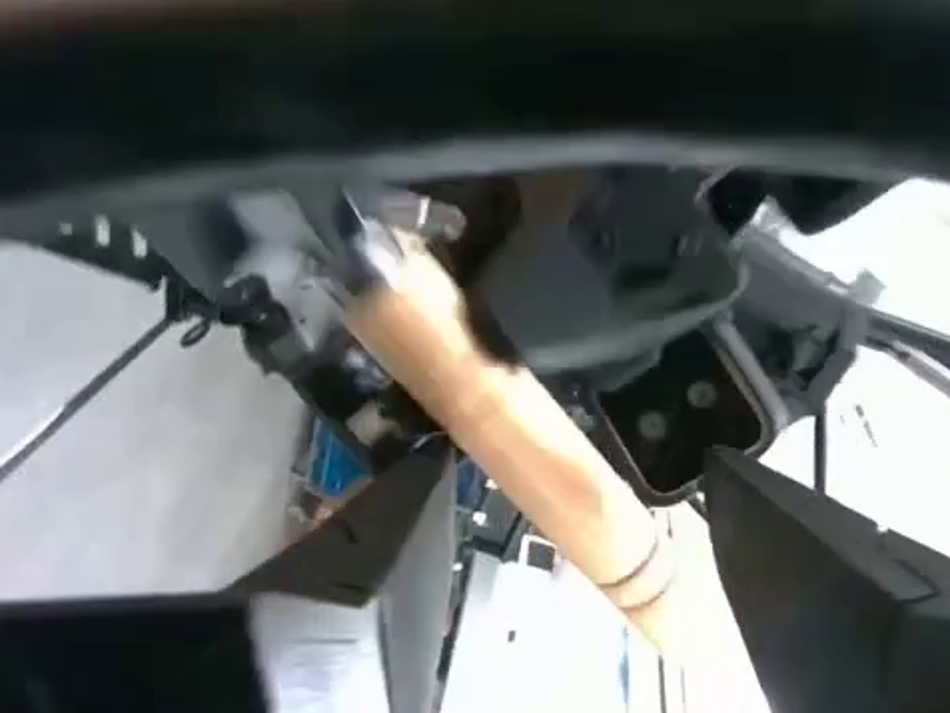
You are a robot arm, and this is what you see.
Report the distance the wooden handle lies ahead of the fingertips along the gripper's heading. 0.012 m.
Before approaching the wooden handle, how far must I move horizontally and vertically to be lined up? Translate 0.001 m left and 0.016 m down.
